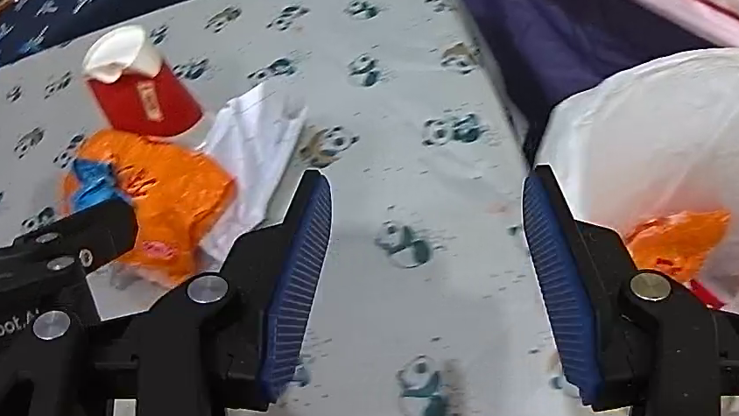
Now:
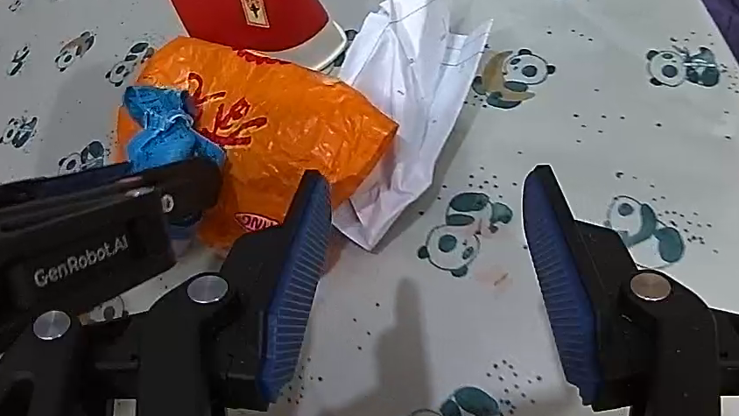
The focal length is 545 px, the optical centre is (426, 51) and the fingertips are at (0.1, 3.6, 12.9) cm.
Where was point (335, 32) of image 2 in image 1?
[208, 122]
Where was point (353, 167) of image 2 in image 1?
[207, 206]
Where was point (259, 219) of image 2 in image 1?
[157, 245]
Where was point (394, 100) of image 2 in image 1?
[236, 164]
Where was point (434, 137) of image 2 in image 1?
[267, 189]
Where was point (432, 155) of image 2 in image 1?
[265, 200]
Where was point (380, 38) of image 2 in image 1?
[228, 124]
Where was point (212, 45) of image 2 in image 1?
[125, 133]
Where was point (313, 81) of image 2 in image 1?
[185, 153]
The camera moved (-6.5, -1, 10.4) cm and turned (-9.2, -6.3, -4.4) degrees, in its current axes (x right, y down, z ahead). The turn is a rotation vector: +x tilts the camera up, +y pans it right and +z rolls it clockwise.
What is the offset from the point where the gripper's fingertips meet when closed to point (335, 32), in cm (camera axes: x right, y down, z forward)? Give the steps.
Same point in image 1: (208, 122)
Lens distortion: too large to triangulate
Depth ≈ 26.5 cm
Right of the camera = (x − centre x) × depth / focal length = (335 − 426) × 26.5 / 545 = -4.4 cm
Down from the camera = (y − centre y) × depth / focal length = (32 − 51) × 26.5 / 545 = -0.9 cm
Offset = (right, down, depth) − fingertips = (-4.4, -0.9, 26.5) − (0.1, 3.6, 12.9) = (-4.5, -4.5, 13.6) cm
Between the fingers? no
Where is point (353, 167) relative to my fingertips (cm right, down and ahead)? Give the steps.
Same point in image 1: (207, 206)
Lens distortion: too large to triangulate
Depth ≈ 17.9 cm
Right of the camera = (x − centre x) × depth / focal length = (353 − 426) × 17.9 / 545 = -2.4 cm
Down from the camera = (y − centre y) × depth / focal length = (167 − 51) × 17.9 / 545 = 3.8 cm
Offset = (right, down, depth) − fingertips = (-2.4, 3.8, 17.9) − (0.1, 3.6, 12.9) = (-2.5, 0.2, 5.0) cm
Between the fingers? no
